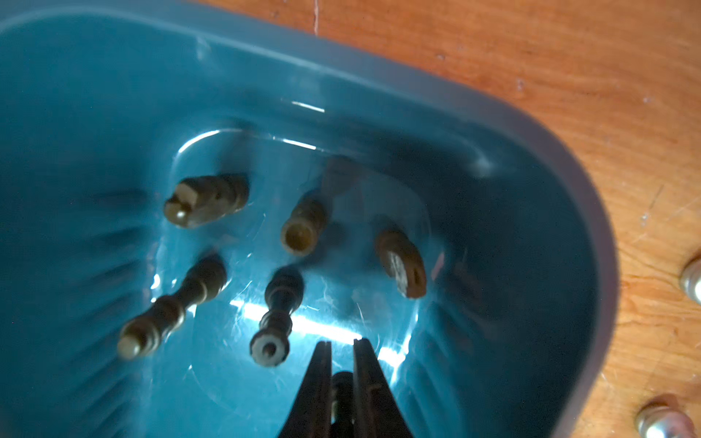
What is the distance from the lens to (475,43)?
0.107m

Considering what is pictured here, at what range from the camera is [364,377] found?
7.3cm

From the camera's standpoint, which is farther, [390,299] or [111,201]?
[390,299]

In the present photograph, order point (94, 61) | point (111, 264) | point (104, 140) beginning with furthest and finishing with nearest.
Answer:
point (111, 264) > point (104, 140) > point (94, 61)

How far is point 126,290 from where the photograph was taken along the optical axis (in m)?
0.116

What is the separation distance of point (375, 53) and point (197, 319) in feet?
0.493

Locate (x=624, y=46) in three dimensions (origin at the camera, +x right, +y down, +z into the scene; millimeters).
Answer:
(124, -68, 107)

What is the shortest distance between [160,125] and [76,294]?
6.9 cm

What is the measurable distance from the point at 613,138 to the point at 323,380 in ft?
0.522

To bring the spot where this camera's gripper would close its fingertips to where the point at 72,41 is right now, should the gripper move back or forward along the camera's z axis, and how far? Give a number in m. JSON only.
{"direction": "back", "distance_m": 0.040}

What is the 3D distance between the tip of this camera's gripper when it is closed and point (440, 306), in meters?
0.051

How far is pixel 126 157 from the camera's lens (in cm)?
9.6

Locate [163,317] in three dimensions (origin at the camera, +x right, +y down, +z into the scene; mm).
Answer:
(-63, 34, 87)

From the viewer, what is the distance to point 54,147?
73mm

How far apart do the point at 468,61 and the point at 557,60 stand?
3.9cm

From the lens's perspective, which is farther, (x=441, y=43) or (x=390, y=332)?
(x=390, y=332)

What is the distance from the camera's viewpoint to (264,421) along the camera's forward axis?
0.465 feet

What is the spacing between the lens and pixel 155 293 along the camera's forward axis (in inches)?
4.98

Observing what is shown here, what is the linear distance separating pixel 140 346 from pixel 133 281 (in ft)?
0.183

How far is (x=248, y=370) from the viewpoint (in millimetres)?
136

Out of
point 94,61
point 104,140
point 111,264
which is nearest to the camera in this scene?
point 94,61

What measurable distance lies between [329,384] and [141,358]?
12.4 cm

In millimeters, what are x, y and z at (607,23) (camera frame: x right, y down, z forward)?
(114, -76, 106)

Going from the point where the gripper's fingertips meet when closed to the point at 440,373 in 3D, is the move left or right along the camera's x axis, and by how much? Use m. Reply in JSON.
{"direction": "right", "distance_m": 0.042}

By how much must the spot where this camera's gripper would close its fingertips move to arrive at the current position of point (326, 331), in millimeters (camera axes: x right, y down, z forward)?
(-9, 8, 35)

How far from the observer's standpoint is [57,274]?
0.088m

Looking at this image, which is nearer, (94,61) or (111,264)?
(94,61)
